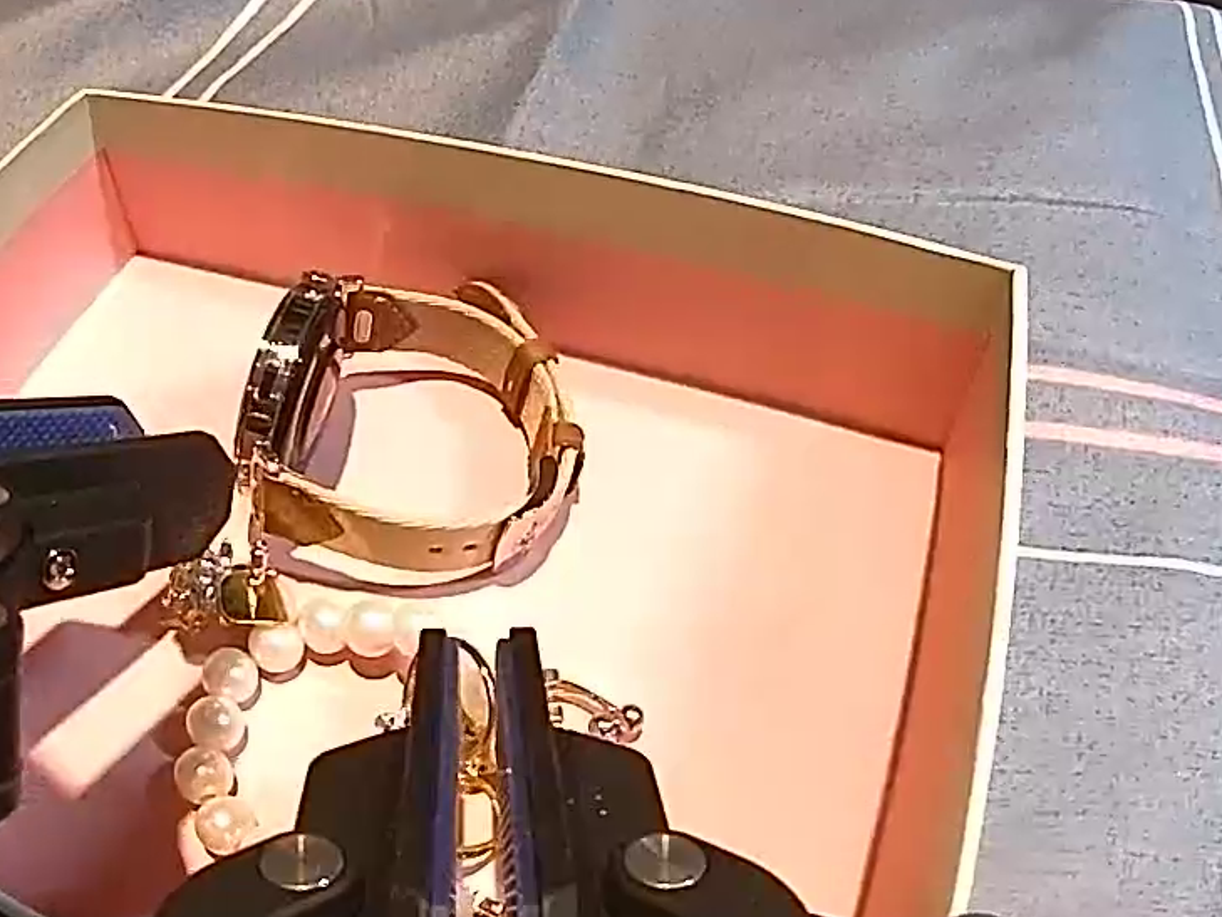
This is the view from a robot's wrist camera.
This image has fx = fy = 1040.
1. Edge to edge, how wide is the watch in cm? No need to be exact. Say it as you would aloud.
Six centimetres
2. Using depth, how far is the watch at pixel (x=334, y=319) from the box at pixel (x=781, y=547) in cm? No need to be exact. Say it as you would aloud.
Nine centimetres
